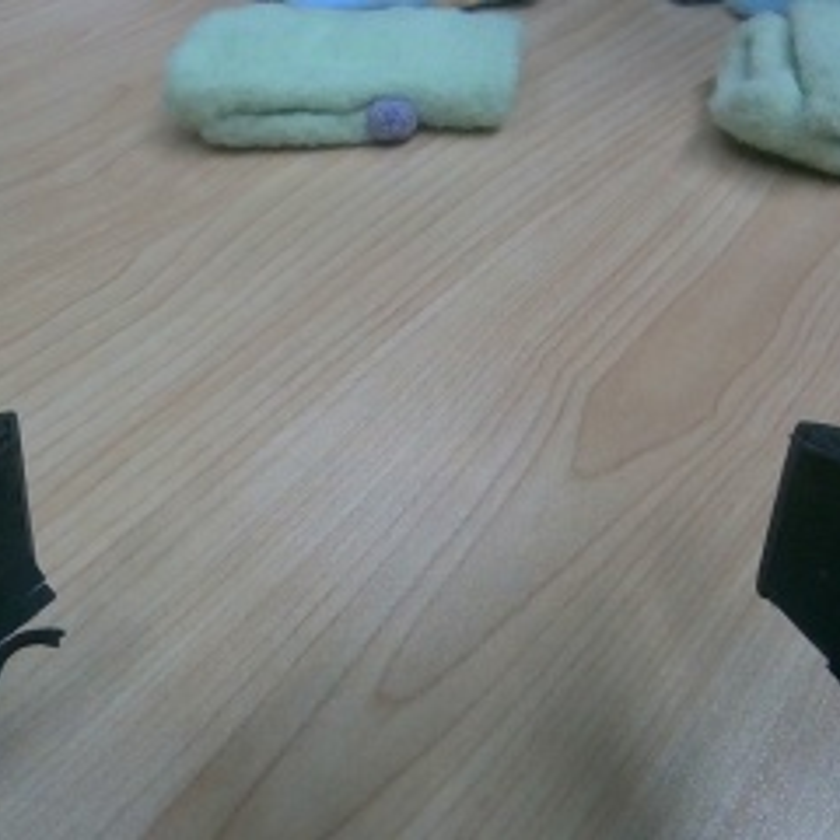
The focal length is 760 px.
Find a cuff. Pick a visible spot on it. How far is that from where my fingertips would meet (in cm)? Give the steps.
Where the fingertips would meet: at (390, 470), depth ≈ 11.4 cm
Cuff: at (337, 75), depth ≈ 23.4 cm
Ahead = object depth − fingertip depth = 23.4 − 11.4 = 12.0 cm
Right of the fingertips ≈ -0.6 cm
Down from the fingertips ≈ -11.4 cm
Total distance = √(ahead² + right² + down²) = √(12.0² + (-0.6)² + (-11.4)²) = 16.6 cm
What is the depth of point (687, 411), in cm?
15.6
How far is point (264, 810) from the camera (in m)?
0.11
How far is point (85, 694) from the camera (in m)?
0.12
